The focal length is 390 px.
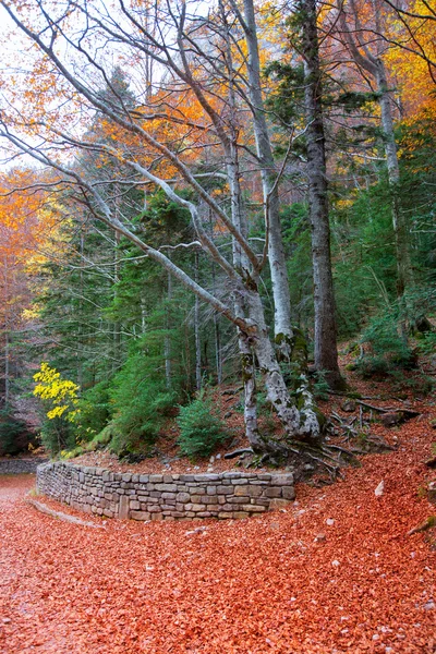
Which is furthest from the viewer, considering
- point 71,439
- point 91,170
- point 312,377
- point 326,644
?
point 71,439

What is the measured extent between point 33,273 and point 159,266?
22.3 feet

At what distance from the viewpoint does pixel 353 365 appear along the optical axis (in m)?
7.66

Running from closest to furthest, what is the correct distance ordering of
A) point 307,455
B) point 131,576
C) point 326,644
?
point 326,644, point 131,576, point 307,455

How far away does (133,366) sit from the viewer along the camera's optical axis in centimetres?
801

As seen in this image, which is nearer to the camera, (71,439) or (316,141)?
(316,141)

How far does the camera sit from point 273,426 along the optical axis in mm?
6059

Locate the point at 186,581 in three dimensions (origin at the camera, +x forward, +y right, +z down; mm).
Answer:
(3592, -289, 2364)

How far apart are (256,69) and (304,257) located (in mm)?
4181

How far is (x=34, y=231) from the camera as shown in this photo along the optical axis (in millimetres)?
8039

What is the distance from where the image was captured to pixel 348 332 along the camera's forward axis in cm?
1081

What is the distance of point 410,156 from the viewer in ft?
26.9

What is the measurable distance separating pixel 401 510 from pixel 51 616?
324 cm

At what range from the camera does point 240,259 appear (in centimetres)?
677

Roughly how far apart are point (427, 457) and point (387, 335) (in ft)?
9.12

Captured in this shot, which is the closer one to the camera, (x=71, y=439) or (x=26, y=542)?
(x=26, y=542)

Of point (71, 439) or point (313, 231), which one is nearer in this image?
point (313, 231)

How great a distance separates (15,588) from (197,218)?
16.6 feet

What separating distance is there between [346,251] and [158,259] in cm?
640

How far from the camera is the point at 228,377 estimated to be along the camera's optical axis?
9492 millimetres

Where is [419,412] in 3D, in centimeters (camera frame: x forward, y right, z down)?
(589, 307, 130)

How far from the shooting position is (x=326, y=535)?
3.87 m

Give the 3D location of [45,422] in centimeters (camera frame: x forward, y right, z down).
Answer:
(1286, -574, 317)
